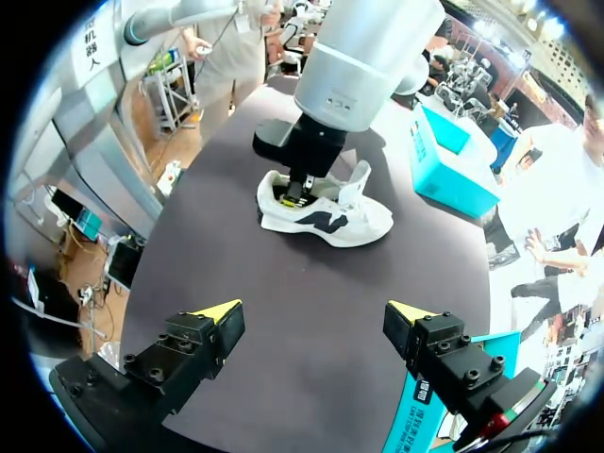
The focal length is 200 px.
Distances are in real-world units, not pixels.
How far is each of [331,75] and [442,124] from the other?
29.63 inches

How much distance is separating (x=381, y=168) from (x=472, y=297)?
0.475 m

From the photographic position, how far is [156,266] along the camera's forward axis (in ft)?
1.082

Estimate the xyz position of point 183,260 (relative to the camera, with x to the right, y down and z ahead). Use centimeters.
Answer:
(-27.7, 6.1, 35.0)

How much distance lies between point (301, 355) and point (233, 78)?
1170mm

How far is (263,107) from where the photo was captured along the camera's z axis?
1.993 feet

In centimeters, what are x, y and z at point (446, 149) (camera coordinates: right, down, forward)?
(58.8, -36.8, 68.8)

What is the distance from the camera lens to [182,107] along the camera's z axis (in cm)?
145.8

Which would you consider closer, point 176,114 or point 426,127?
point 426,127

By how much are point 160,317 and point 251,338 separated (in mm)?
203

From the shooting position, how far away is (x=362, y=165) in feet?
1.023

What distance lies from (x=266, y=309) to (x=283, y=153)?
0.891 ft

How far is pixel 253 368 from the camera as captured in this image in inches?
11.44

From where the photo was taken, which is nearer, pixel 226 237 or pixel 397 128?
pixel 226 237

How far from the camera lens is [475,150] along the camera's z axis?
1.843 ft

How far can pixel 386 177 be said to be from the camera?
53.5 centimetres

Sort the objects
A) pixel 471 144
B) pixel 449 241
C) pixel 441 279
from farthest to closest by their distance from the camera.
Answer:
pixel 471 144
pixel 449 241
pixel 441 279

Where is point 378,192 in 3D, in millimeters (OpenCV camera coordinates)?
(170, -105, 505)

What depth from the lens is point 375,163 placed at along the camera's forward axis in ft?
1.817

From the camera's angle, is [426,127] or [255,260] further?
[426,127]

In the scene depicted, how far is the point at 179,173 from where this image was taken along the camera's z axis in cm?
89.2

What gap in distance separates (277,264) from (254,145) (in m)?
0.232

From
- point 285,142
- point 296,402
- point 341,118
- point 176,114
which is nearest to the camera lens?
point 341,118
